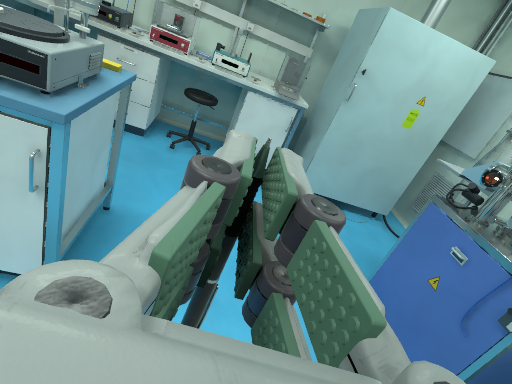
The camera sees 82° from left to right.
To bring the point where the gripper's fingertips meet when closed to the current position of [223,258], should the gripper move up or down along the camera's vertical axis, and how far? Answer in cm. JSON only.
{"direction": "down", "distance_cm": 2.8}

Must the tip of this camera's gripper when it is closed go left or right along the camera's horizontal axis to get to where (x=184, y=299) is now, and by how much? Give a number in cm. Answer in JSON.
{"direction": "left", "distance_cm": 2.0}

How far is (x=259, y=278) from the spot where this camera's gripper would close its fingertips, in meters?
0.036

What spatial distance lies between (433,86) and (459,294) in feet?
6.229

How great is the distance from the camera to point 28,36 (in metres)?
0.889

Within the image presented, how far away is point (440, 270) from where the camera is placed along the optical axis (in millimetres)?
1496

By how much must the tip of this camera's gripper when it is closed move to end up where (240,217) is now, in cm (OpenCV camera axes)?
(-0.3, 0.6, 1.2)

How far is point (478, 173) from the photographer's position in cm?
175.1

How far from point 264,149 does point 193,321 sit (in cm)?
11.1

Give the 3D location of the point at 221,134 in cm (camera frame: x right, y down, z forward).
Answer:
(-41.4, -69.1, 356.7)

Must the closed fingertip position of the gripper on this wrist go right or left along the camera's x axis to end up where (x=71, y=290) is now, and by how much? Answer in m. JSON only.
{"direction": "left", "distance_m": 0.018}

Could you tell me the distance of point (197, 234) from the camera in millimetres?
61

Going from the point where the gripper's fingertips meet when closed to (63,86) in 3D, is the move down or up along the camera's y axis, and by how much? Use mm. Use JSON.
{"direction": "up", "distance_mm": 358}

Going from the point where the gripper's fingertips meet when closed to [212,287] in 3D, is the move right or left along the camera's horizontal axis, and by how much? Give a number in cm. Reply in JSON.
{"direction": "left", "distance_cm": 1.9}

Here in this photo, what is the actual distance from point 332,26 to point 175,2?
5.197 ft

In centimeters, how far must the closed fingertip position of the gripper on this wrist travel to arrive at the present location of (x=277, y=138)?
283.7

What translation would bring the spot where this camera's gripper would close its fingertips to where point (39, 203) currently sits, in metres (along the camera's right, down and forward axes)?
(-0.756, 0.035, 0.915)

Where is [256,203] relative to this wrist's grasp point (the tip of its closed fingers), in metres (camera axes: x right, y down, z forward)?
(0.005, 0.000, 0.015)

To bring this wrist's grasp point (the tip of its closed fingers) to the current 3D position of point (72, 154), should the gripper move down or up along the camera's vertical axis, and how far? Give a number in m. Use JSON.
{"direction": "up", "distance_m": 0.151}

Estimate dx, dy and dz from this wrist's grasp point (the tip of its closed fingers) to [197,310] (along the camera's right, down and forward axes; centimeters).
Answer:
(-2.9, 6.1, 3.9)
